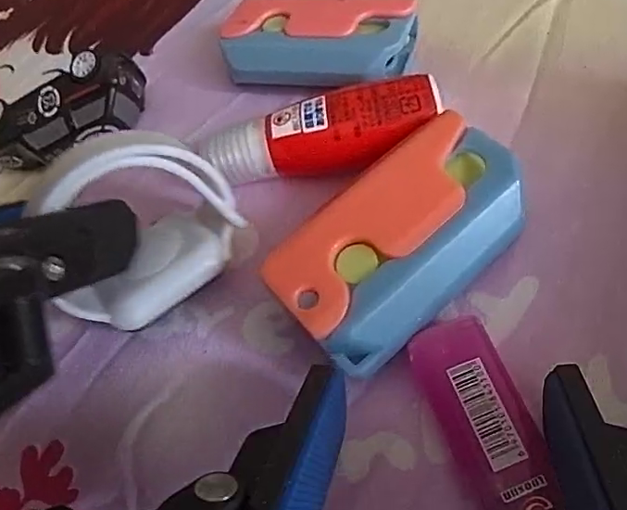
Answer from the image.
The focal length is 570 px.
please estimate depth for pixel (532, 220)
[A] 6in
[B] 11in
=> [A] 6in
please estimate depth for pixel (532, 126)
[A] 14in
[B] 6in
[C] 30in
[D] 3in
=> [B] 6in
please estimate depth for pixel (555, 432)
[A] 8in
[B] 4in
=> [B] 4in
please estimate depth for pixel (365, 209)
[A] 3in
[B] 11in
[C] 6in
[D] 2in
=> [C] 6in
please estimate depth for pixel (391, 14)
[A] 4in
[B] 21in
[C] 12in
[D] 7in
=> [D] 7in
